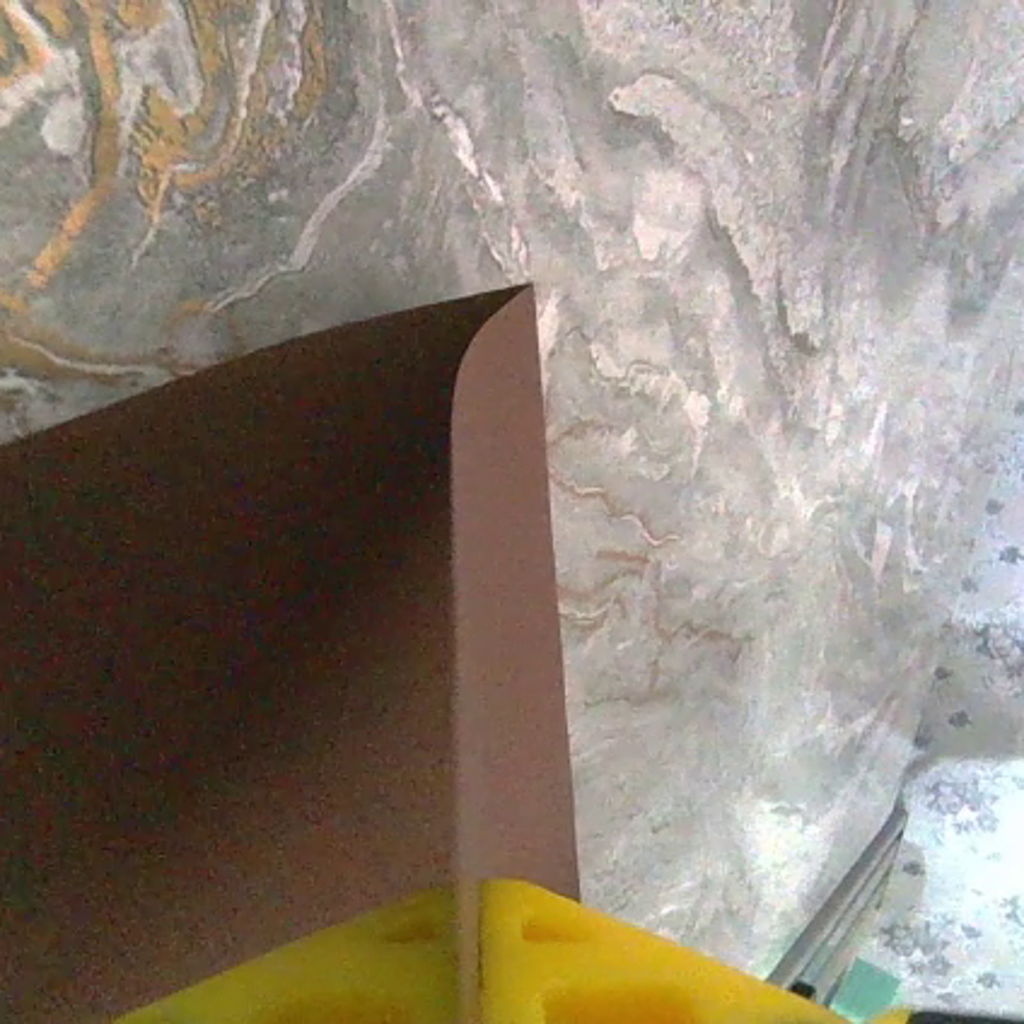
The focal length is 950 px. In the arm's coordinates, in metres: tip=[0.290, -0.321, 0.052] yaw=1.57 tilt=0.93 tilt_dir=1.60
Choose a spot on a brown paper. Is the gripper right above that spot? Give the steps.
Brown paper: pixel (92, 713)
Where the gripper would land: (234, 803)
Offset right in the picture ≈ -0.015 m
Offset up in the picture ≈ 0.020 m
Picture right, in the arm's axes = (cos(yaw), sin(yaw)) = (cos(1.57), sin(1.57)) = (0.001, 1.000)
Picture up, in the arm's axes = (-sin(yaw), cos(yaw)) = (-1.000, 0.001)
Move = offset right × picture right + offset up × picture up = -0.015 × (0.001, 1.000) + 0.020 × (-1.000, 0.001) = (-0.020, -0.015) m
Target = tip + move = (0.290, -0.321) + (-0.020, -0.015) = (0.270, -0.336) m
Distance to move = √((-0.020)² + (-0.015)²) = 0.025 m
Lined up (within 0.02 m)? 0.025 ≥ 0.02, so no
